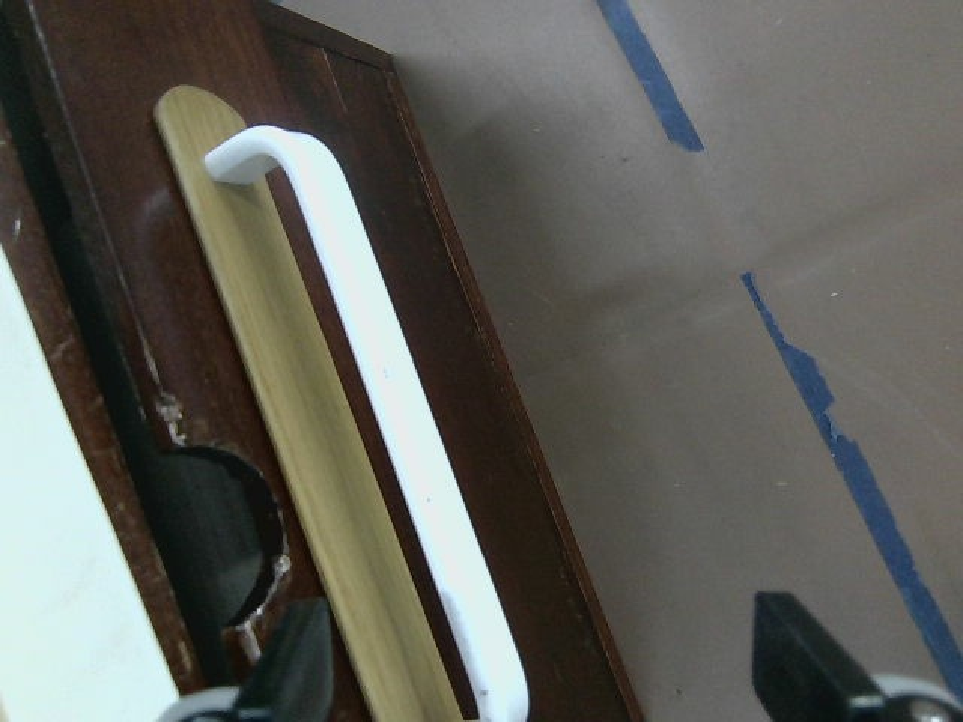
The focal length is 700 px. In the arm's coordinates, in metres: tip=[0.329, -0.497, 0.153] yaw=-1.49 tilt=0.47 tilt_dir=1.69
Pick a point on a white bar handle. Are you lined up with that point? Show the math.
White bar handle: at (259, 149)
Going straight down, the gripper lands at: (679, 460)
Error right in the picture ≈ -0.068 m
Error up in the picture ≈ 0.110 m
Picture right, in the arm's axes = (cos(yaw), sin(yaw)) = (cos(-1.49), sin(-1.49)) = (0.081, -0.997)
Picture up, in the arm's axes = (-sin(yaw), cos(yaw)) = (0.997, 0.081)
Move = error right × picture right + error up × picture up = -0.068 × (0.081, -0.997) + 0.110 × (0.997, 0.081) = (0.104, 0.077) m
Target = tip + move = (0.329, -0.497) + (0.104, 0.077) = (0.433, -0.420) m
Length of the move = √(0.104² + 0.077²) = 0.129 m
Lined up (within 0.02 m)? 0.129 ≥ 0.02, so no
